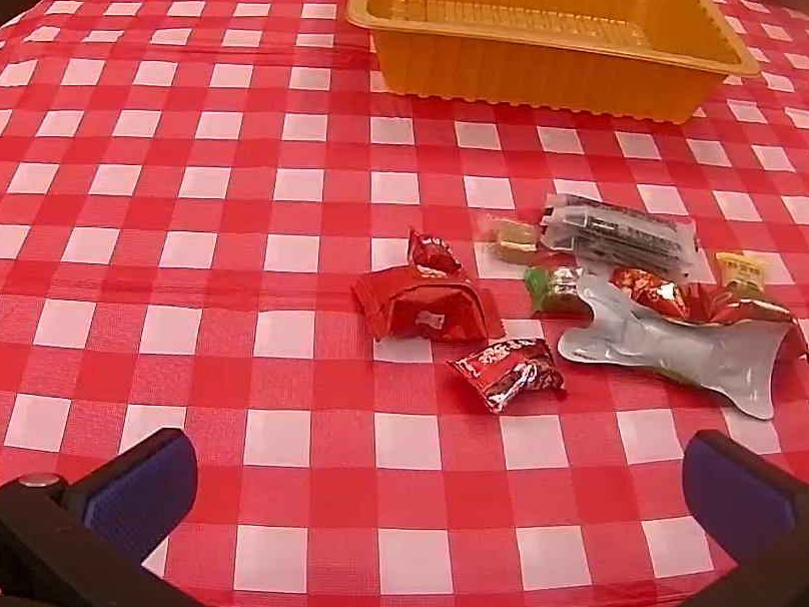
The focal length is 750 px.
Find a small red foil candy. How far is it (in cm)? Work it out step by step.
Position in the image: (508, 369)
Edges: (472, 386), (552, 358)
Apparent span = sqrt((552 - 472)^2 + (386 - 358)^2) = 85 px
Actual span ≈ 3.8 cm
Depth = focal length * actual span / apparent span = 750 * 3.8 / 85 = 33.5 cm
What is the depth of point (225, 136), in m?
0.445
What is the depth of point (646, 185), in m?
0.455
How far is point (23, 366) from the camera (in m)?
0.307
